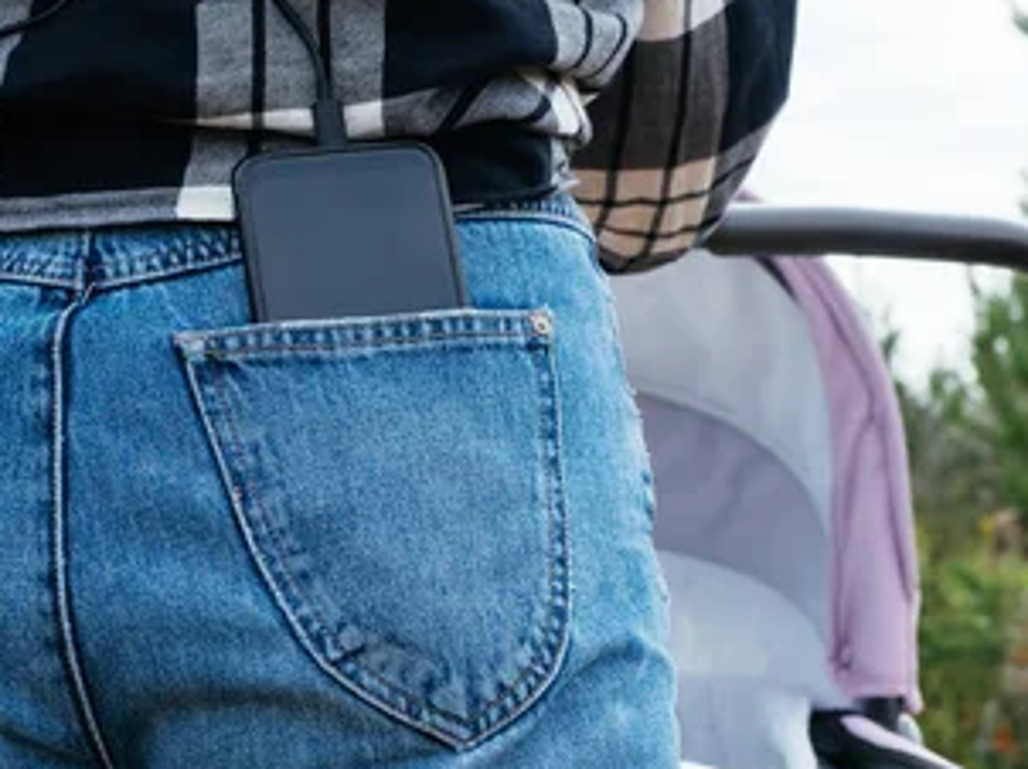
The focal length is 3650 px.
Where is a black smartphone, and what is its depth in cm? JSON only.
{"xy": [348, 233], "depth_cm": 120.6}
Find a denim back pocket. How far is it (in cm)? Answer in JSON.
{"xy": [403, 501], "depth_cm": 118.7}
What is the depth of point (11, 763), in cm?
120.7
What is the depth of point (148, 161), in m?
1.23
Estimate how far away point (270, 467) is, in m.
1.19
